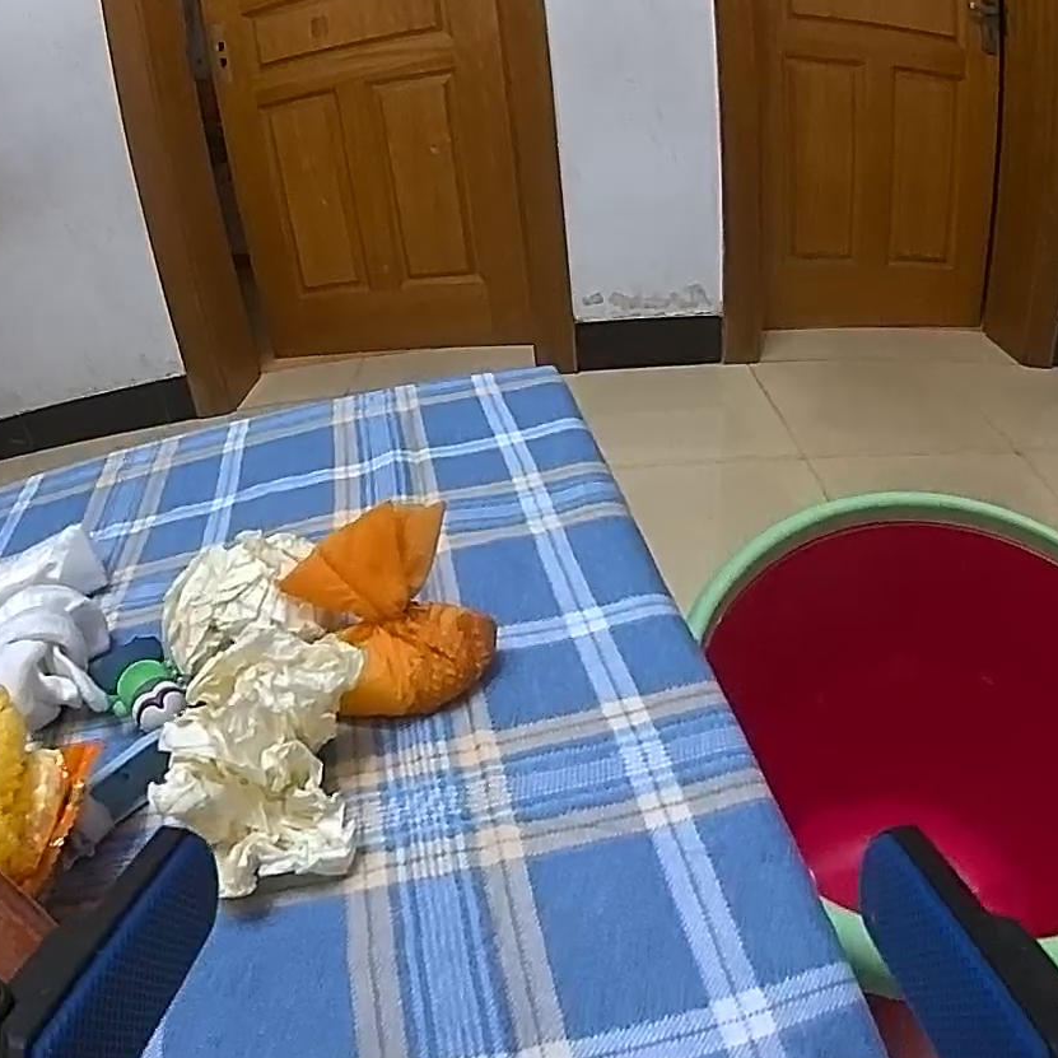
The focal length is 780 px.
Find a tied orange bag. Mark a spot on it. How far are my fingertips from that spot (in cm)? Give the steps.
Where the fingertips would meet: pixel (541, 826), depth ≈ 12.9 cm
Tied orange bag: pixel (422, 652), depth ≈ 24.8 cm
Ahead = object depth - fingertip depth = 24.8 - 12.9 = 11.9 cm
Right of the fingertips ≈ -3.7 cm
Down from the fingertips ≈ -2.3 cm
Total distance = √(ahead² + right² + down²) = √(11.9² + (-3.7)² + (-2.3)²) = 12.7 cm
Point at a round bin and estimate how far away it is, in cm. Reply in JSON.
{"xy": [938, 665], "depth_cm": 38.6}
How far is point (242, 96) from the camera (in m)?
1.619
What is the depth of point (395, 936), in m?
0.190
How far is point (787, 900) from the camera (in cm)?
18.6
